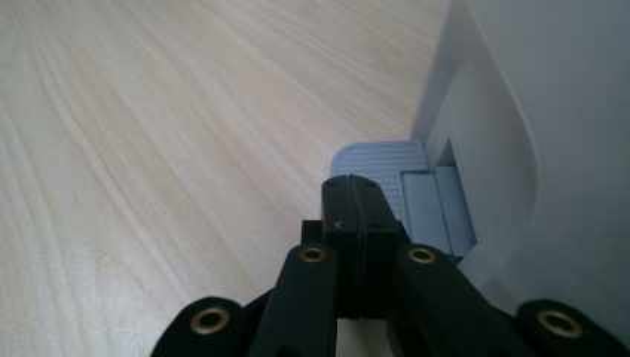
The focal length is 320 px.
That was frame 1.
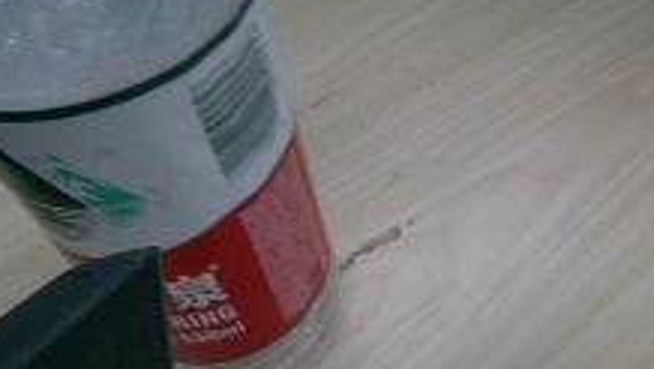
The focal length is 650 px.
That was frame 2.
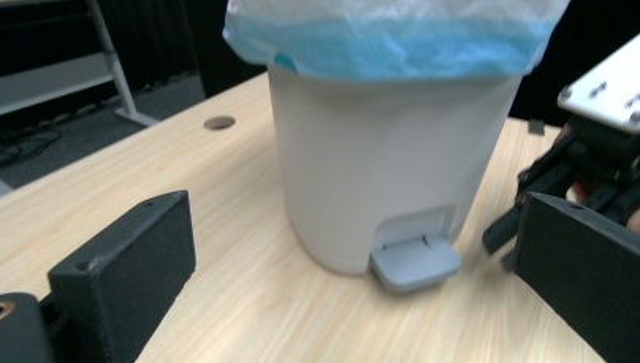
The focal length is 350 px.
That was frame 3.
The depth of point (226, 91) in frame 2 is 0.13 m.
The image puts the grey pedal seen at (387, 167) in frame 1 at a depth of 0.13 m.
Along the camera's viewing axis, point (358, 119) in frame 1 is 0.16 m out.
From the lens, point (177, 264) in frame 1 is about 0.11 m away.
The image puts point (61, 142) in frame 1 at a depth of 0.15 m.
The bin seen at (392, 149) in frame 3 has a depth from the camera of 0.22 m.
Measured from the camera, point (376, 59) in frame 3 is 0.17 m away.
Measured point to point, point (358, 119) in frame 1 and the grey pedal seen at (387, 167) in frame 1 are 0.05 m apart.
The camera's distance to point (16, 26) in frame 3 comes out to 1.64 m.
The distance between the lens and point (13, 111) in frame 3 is 1.88 m.
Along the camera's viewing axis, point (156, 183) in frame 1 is 0.13 m out.
